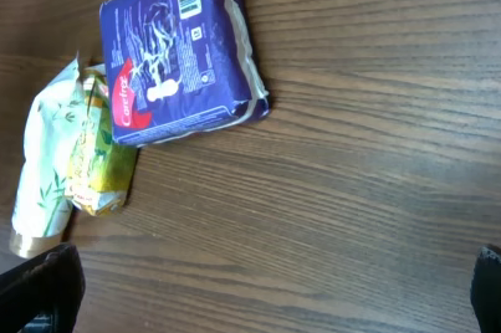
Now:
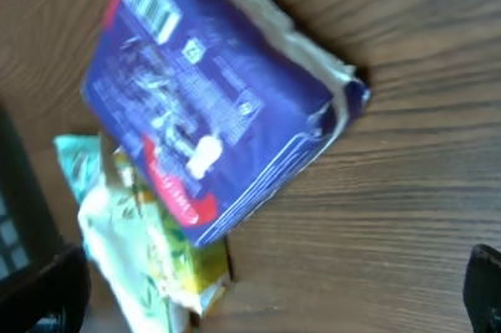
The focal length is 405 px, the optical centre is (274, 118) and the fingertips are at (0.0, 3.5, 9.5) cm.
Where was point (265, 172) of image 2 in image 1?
[192, 116]
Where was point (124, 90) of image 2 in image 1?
[140, 26]
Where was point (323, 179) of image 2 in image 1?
[239, 143]
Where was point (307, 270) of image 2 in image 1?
[195, 207]
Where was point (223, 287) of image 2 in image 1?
[117, 202]
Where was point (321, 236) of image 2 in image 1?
[218, 183]
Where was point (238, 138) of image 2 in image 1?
[190, 91]
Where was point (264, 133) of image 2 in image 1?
[206, 96]
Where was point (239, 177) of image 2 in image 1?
[176, 112]
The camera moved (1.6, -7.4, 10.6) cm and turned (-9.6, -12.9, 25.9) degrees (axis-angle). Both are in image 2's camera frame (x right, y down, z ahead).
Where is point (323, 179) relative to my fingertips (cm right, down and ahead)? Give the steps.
Match in image 1: (239, 143)
Lens distortion: small
Without the rotation = (239, 143) rotated by (9.6, 12.9, -25.9) degrees = (327, 69)
Parallax in y = 69 - 179 = -110 px
Pixels from centre = 69 - 118 = -49 px
Depth = (focal length × move down - pixels from centre × move ahead) / parallax = (405 × (-7.4) - (-49) × 10.6) / (-110) = (-2997 - (-519.4)) / (-110) = -2477.6 / (-110) = 22.5 cm
Right of the camera = (x - centre x) × depth / focal length = (323 - 274) × 22.5 / 405 = 2.7 cm
Down from the camera = (y - centre y) × depth / focal length = (179 - 118) × 22.5 / 405 = 3.4 cm
From the fingertips = (right, down, depth) - fingertips = (2.7, 3.4, 22.5) - (0.0, 3.5, 9.5) = (2.7, -0.1, 13.0) cm
Between the fingers? no
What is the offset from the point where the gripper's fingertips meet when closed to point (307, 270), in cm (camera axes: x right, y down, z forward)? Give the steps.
Match in image 1: (195, 207)
Lens distortion: small
Without the rotation = (195, 207) rotated by (9.6, 12.9, -25.9) degrees = (315, 144)
Parallax in y = 144 - 270 = -126 px
Pixels from centre = 144 - 118 = 26 px
Depth = (focal length × move down - pixels from centre × move ahead) / parallax = (405 × (-7.4) - 26 × 10.6) / (-126) = (-2997 - 275.6) / (-126) = -3272.6 / (-126) = 26.0 cm
Right of the camera = (x - centre x) × depth / focal length = (307 - 274) × 26.0 / 405 = 2.1 cm
Down from the camera = (y - centre y) × depth / focal length = (270 - 118) × 26.0 / 405 = 9.8 cm
From the fingertips = (right, down, depth) - fingertips = (2.1, 9.8, 26.0) - (0.0, 3.5, 9.5) = (2.1, 6.3, 16.5) cm
Between the fingers? no
